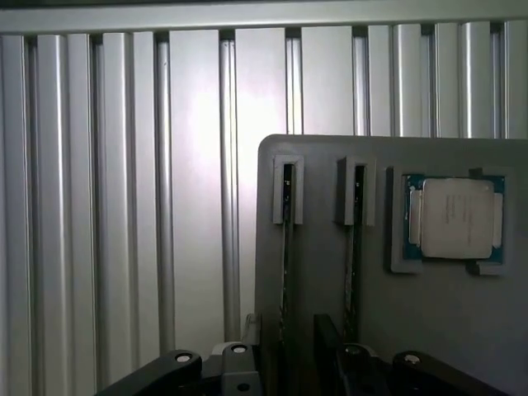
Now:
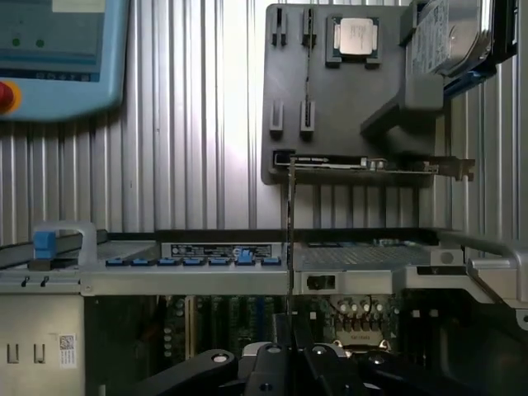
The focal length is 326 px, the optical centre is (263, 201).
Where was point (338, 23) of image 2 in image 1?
[418, 188]
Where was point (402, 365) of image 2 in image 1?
on the gripper
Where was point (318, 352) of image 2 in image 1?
on the gripper
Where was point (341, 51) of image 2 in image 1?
[425, 252]
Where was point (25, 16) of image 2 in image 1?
out of view
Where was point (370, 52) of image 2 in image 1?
[487, 253]
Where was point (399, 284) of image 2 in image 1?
out of view
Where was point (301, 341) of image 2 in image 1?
on the gripper
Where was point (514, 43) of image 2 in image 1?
out of view
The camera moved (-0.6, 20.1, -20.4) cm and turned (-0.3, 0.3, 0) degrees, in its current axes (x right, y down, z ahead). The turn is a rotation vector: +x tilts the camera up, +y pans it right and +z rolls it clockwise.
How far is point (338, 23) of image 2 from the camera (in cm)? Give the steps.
Same point in image 1: (418, 188)
Lens distortion: small
With the camera's turn undone = (418, 188) rotated by (0.3, -0.3, 0) degrees = (416, 186)
Parallax in y = 186 - 23 = 163 px
Pixels from centre = 186 - 201 = -15 px
Depth = (focal length · move down - pixels from centre · move ahead) / parallax = (326 · 20.1 - (-15) · (-20.4)) / 163 = (6552.6 - 306) / 163 = 6246.6 / 163 = 38.3 cm
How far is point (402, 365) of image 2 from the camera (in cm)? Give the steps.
Same point in image 1: it moves with the camera, so can't triangulate
Depth by eye ≈ 8.9 cm
